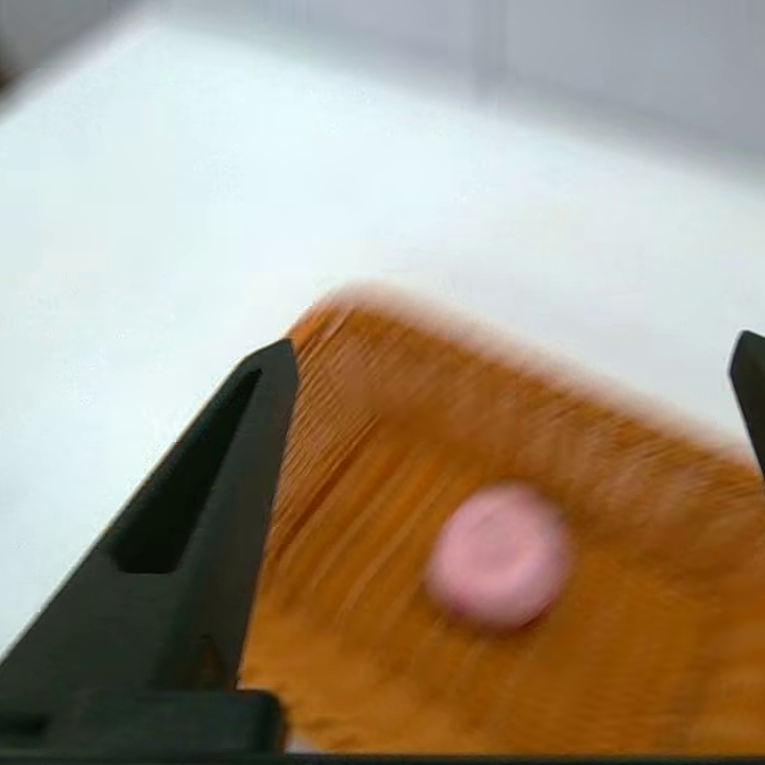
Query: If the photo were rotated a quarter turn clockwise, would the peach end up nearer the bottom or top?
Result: bottom
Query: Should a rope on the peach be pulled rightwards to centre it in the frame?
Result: no
